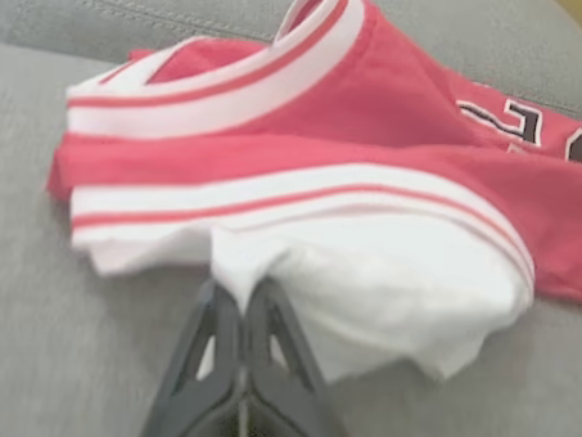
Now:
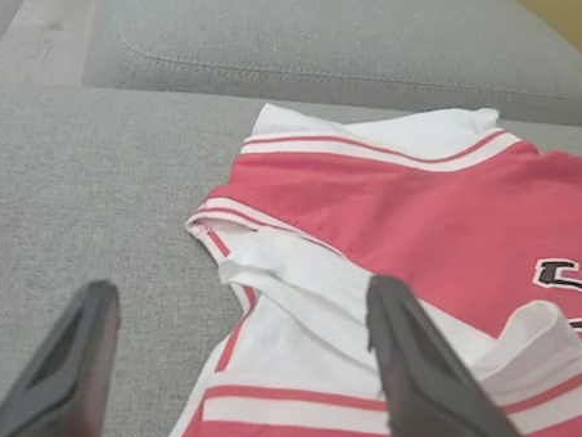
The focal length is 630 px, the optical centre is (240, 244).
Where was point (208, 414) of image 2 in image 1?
out of view
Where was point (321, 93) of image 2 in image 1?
hidden
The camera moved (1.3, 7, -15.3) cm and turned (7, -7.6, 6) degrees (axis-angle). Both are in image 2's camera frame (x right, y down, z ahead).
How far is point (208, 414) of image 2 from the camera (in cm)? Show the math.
In image 1: out of view, so can't triangulate
Depth ≈ 18.9 cm
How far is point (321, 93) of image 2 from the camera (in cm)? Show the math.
In image 1: hidden, so can't triangulate
Depth ≈ 58.6 cm
